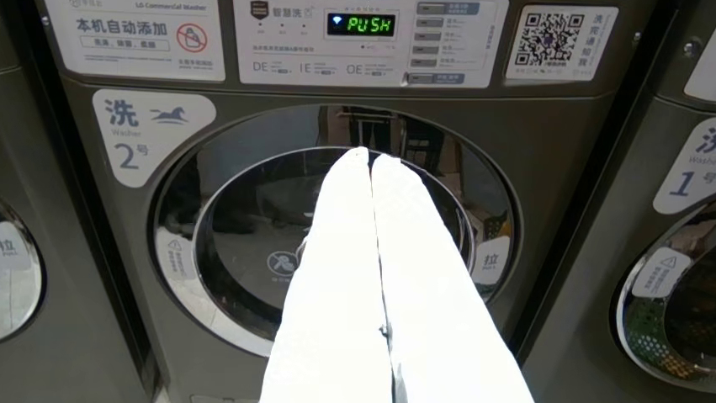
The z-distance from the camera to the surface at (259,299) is 90.8 centimeters.
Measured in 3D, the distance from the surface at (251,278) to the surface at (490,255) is 37.2 centimeters.
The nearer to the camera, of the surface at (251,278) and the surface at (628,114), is the surface at (628,114).
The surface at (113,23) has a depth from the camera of 57.8 centimeters.
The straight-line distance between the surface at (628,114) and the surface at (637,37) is 11.2 centimeters.
